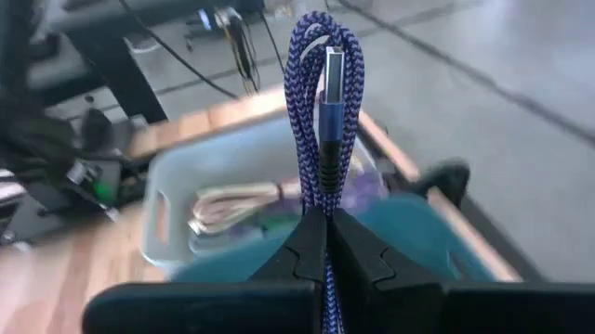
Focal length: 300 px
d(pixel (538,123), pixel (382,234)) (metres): 1.8
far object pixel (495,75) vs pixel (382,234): pixel (495,75)
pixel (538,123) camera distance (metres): 1.6
